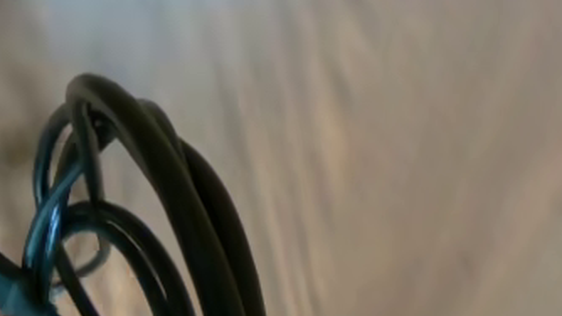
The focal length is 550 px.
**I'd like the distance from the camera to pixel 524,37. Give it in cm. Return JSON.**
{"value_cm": 30.4}

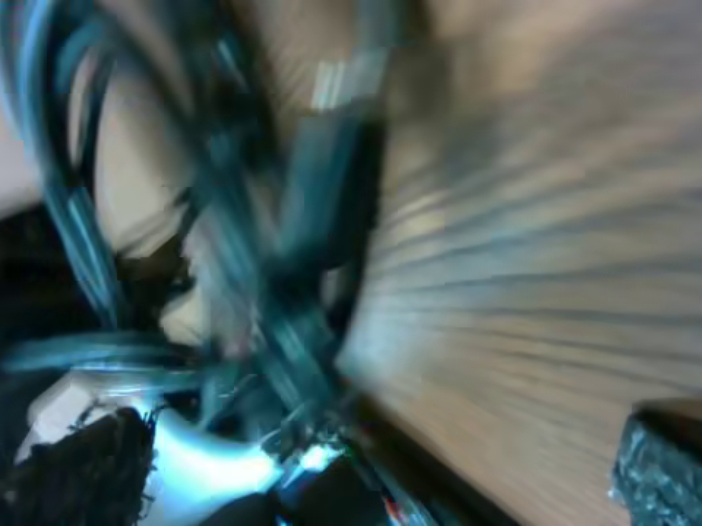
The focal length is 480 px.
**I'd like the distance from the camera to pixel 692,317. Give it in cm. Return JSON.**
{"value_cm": 6.7}

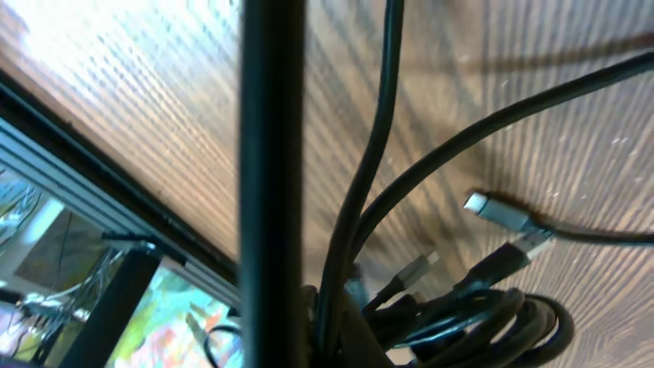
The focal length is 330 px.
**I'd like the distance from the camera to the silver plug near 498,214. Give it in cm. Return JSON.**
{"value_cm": 15.5}

